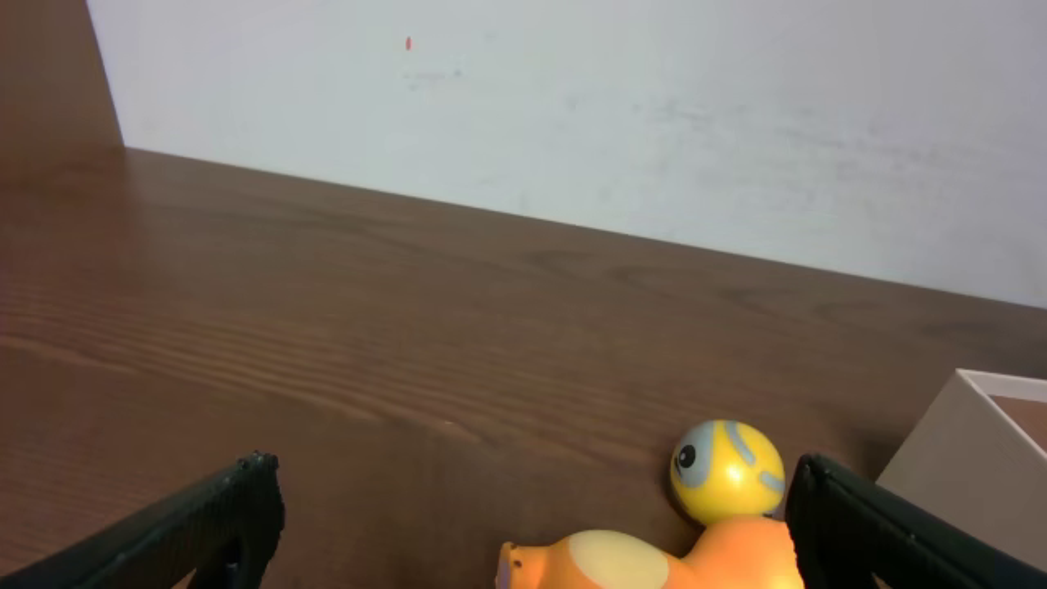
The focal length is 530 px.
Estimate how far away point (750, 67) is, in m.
0.512
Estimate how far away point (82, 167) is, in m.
0.583
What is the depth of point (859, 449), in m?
0.365
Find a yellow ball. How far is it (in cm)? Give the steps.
Location: (725, 465)
Edge pixels: (671, 480), (780, 459)
Size in pixels = sqrt((780 - 671)**2 + (480 - 459)**2) = 111 px
True size ~ 5.6 cm
Depth = focal length * true size / size in pixels = 530 * 5.6 / 111 = 26.7 cm
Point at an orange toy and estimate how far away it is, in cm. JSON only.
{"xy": [743, 557], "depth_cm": 21.4}
